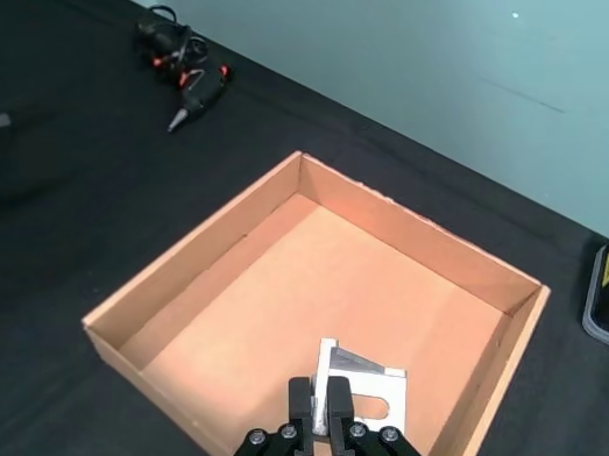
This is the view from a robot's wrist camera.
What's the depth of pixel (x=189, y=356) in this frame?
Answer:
27.5 cm
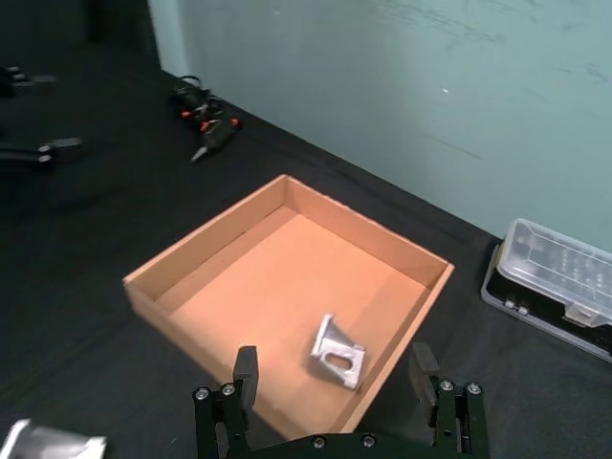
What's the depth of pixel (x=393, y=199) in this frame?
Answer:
47.1 cm
